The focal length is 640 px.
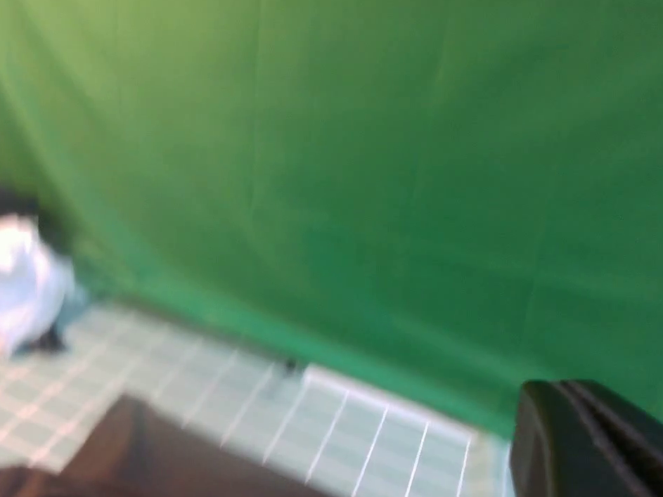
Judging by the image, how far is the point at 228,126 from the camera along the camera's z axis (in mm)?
746

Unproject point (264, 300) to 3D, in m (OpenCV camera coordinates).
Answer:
(-0.086, 0.067, 0.813)

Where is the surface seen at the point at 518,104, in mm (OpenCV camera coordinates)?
(177, -136, 606)

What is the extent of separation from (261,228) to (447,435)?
12.93 inches

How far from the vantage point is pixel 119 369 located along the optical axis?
0.755 metres

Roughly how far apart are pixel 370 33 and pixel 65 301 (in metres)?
0.510

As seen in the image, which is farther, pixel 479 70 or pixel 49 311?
pixel 49 311

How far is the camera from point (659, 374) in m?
0.635

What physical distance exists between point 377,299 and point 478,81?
27.1cm

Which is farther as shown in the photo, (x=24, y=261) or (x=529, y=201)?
(x=24, y=261)

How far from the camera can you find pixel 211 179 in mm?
781

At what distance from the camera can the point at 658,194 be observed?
0.580 m

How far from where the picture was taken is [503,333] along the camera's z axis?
695 mm

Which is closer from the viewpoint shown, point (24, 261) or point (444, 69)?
point (444, 69)

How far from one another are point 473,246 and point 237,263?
0.302 meters

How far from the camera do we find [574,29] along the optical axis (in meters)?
0.564

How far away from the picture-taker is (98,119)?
0.824 meters

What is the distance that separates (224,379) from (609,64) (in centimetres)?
52.9

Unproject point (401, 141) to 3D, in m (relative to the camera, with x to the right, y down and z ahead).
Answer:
(0.072, -0.111, 0.666)

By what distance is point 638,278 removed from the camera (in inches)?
24.13

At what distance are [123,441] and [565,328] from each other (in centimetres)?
46.2
